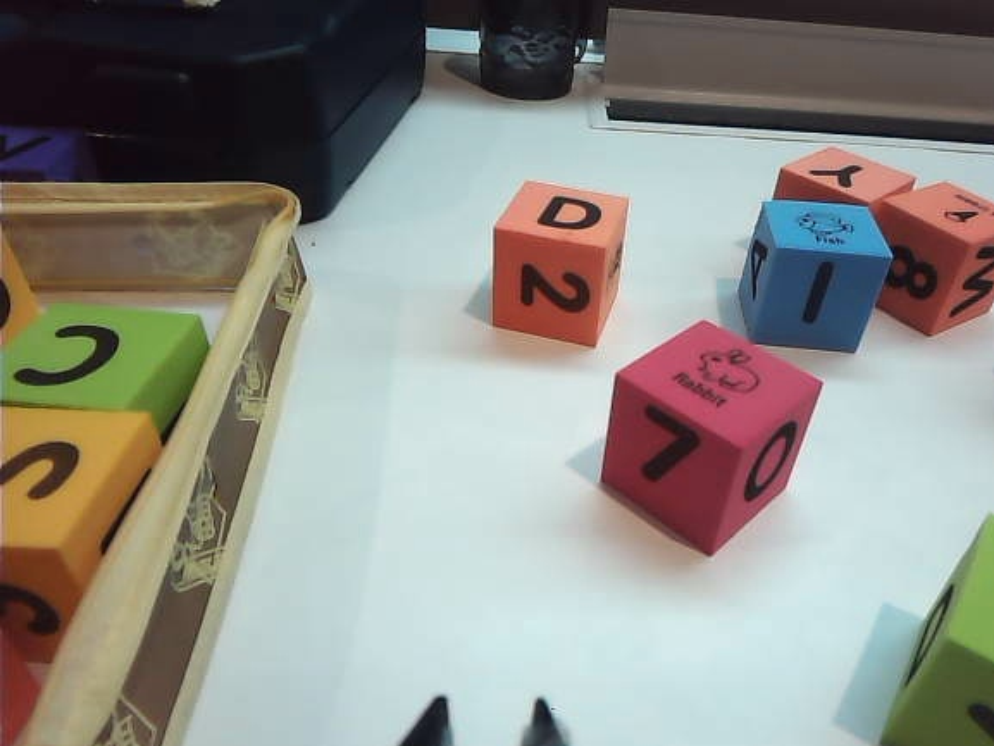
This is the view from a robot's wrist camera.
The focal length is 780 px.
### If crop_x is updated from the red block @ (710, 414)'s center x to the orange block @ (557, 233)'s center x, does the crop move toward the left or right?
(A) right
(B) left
(B) left

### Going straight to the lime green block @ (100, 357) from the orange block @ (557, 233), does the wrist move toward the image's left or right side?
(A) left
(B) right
(A) left

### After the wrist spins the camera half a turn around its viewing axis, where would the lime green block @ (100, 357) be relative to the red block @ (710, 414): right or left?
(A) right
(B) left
(A) right

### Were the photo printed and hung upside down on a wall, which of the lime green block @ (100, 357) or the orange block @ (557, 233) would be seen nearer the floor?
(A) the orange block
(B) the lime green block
(A) the orange block

